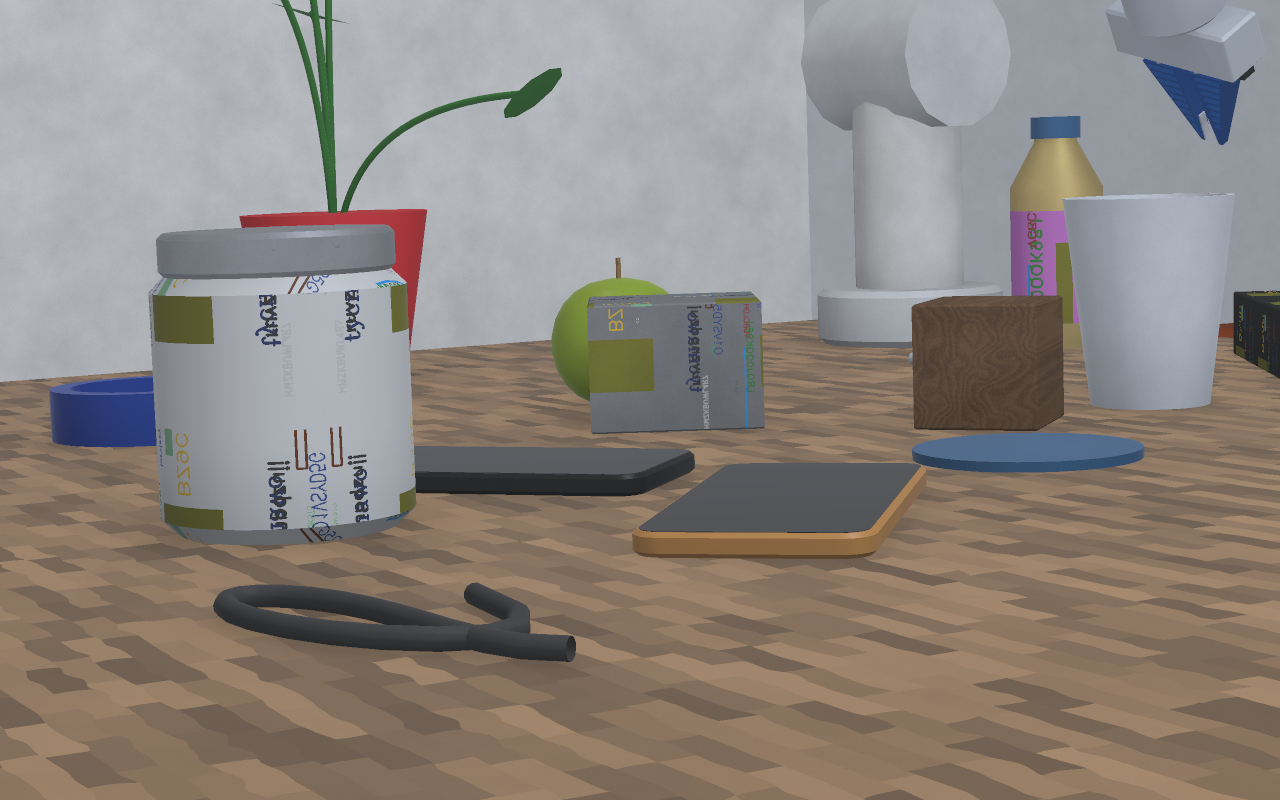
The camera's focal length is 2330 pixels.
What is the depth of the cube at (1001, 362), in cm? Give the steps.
Physical size ≈ 7.0 cm
Endpoints: (913, 364), (1062, 362)
Size in the image = √((1062 − 913)² + (364 − 362)²) = 149 px
Distance = focal length × physical size ÷ size in the image = 2330 × 7.0 ÷ 149 = 109.5 cm
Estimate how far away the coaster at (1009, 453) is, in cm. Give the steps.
Physical size ≈ 8.9 cm
Endpoints: (912, 453), (1143, 453)
Size in the image = 1143 − 912 = 231 px
Distance = focal length × physical size ÷ size in the image = 2330 × 8.9 ÷ 231 = 89.8 cm
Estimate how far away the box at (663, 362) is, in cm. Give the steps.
Physical size ≈ 7.8 cm
Endpoints: (589, 365), (762, 359)
Size in the image = √((762 − 589)² + (365 − 359)²) = 173 px
Distance = focal length × physical size ÷ size in the image = 2330 × 7.8 ÷ 173 = 105.1 cm
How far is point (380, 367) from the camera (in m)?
0.783
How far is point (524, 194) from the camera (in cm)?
173.1
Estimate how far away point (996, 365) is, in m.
1.013
